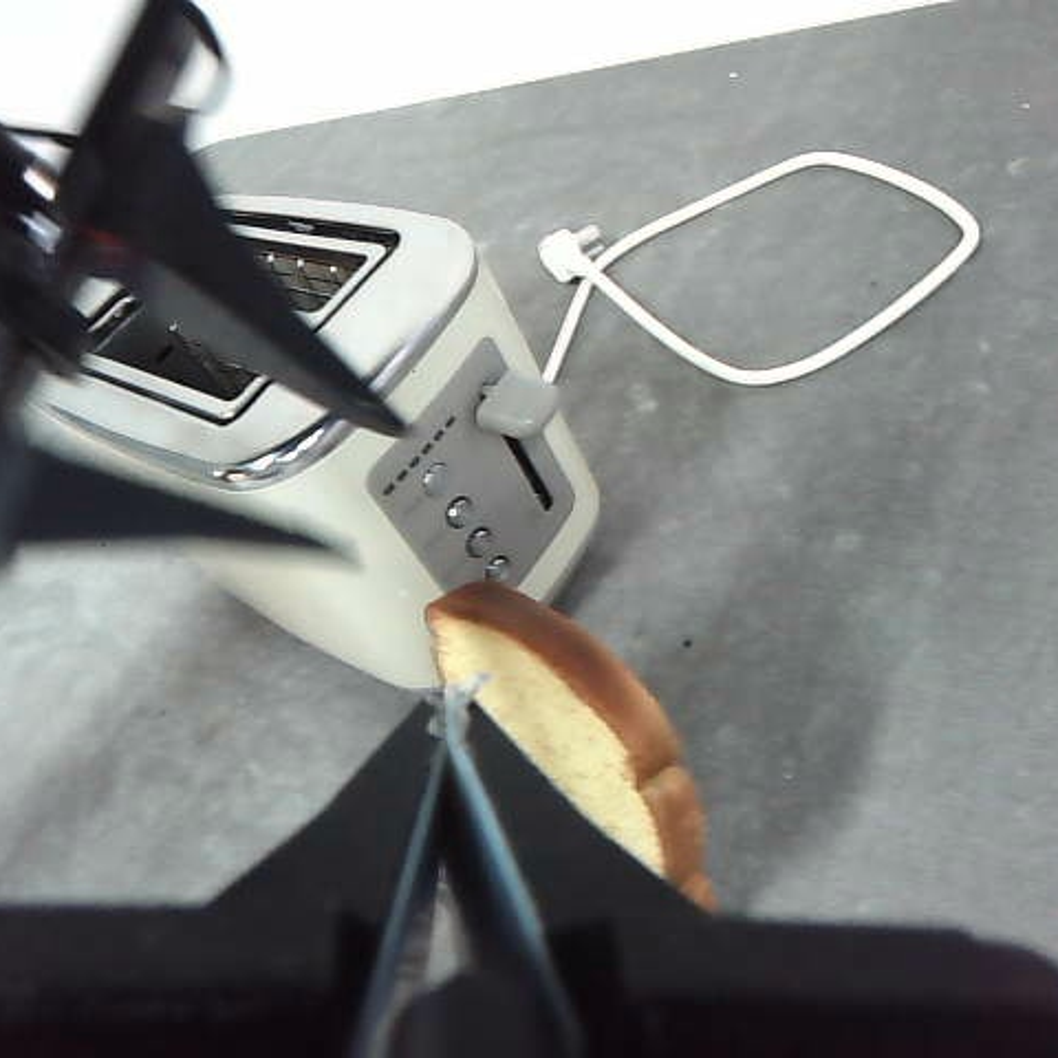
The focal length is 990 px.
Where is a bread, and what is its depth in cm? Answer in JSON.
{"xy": [563, 695], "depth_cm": 30.7}
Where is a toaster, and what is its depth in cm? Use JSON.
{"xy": [435, 508], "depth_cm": 40.1}
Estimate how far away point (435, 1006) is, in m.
0.074
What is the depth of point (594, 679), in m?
0.300
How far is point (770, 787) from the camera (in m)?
0.394
